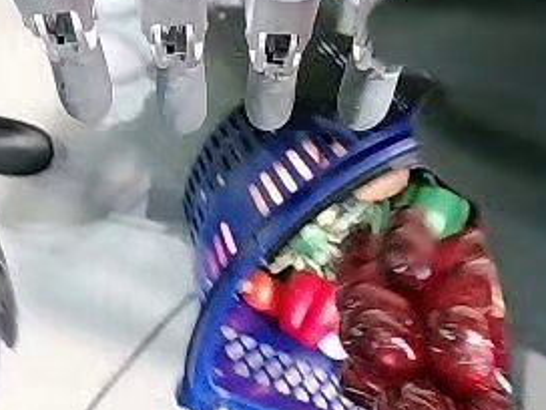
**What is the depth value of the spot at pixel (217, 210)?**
597 millimetres

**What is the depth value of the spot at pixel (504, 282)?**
74 millimetres

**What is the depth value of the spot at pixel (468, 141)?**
67 millimetres

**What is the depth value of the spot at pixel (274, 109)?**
207 millimetres

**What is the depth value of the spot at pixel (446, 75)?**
65 millimetres

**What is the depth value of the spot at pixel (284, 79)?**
195 millimetres

